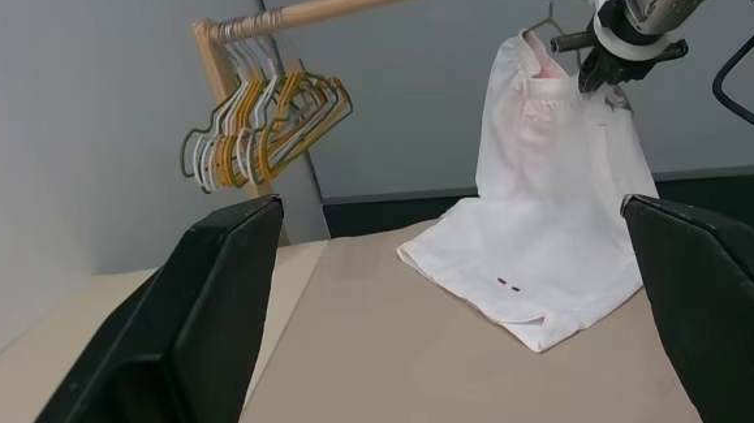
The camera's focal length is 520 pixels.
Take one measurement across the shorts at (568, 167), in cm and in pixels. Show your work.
True span ~ 27.2 cm
Endpoints: (476, 309), (620, 90)
Apparent span = sqrt((620 - 476)**2 + (309 - 90)**2) = 262 px
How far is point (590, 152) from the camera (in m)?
0.56
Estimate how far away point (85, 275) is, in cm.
76.6
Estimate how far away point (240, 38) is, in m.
0.66
